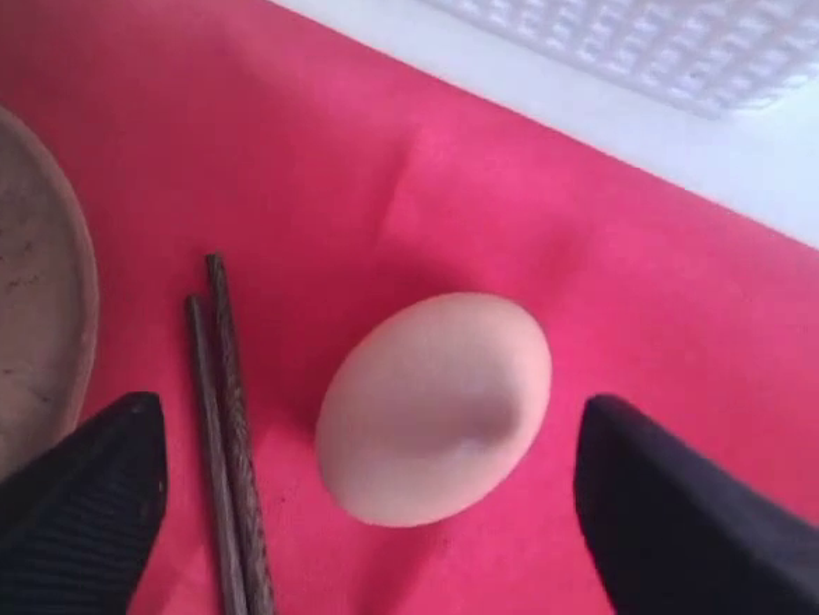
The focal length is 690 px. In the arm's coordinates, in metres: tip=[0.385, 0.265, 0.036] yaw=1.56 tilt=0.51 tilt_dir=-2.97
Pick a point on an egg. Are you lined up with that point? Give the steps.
Egg: pixel (435, 406)
Going straight down, the gripper lands at: (374, 422)
Error right in the picture ≈ 0.013 m
Error up in the picture ≈ 0.003 m
Picture right, in the arm's axes = (cos(yaw), sin(yaw)) = (cos(1.56), sin(1.56)) = (0.011, 1.000)
Picture up, in the arm's axes = (-sin(yaw), cos(yaw)) = (-1.000, 0.011)
Move = error right × picture right + error up × picture up = 0.013 × (0.011, 1.000) + 0.003 × (-1.000, 0.011) = (-0.003, 0.013) m
Target = tip + move = (0.385, 0.265) + (-0.003, 0.013) = (0.382, 0.278) m
Length of the move = √((-0.003)² + 0.013²) = 0.013 m
Lined up (within 0.02 m)? 0.013 < 0.02, so yes
